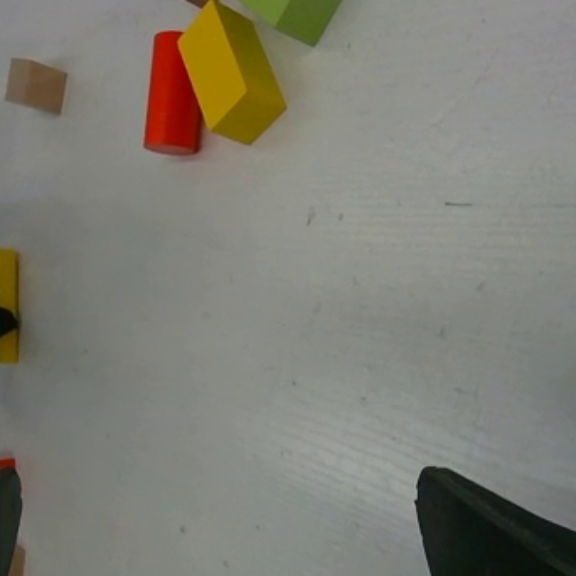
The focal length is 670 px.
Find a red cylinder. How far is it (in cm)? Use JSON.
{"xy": [172, 132], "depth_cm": 29.5}
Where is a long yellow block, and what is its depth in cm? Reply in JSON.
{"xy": [228, 66], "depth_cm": 26.1}
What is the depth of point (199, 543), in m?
0.311
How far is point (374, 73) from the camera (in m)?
0.240
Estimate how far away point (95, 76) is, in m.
0.363
